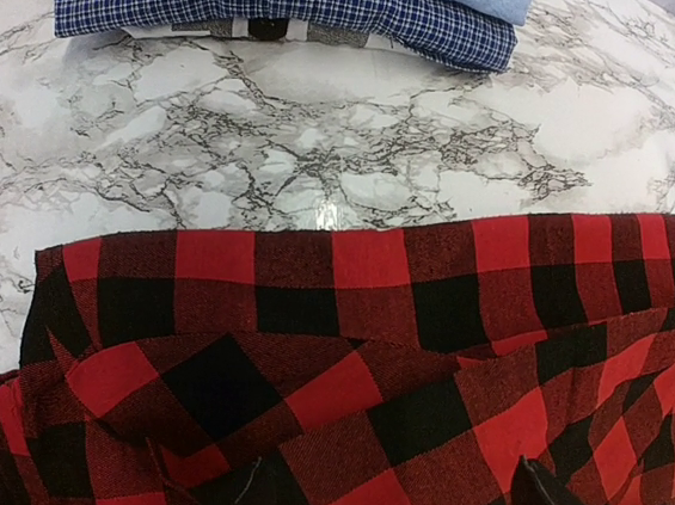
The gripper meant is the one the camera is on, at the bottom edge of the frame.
how far do I still have to push forward to be even with the plaid cloth at <391, 365>
A) 17.3 centimetres
B) 8.6 centimetres
B
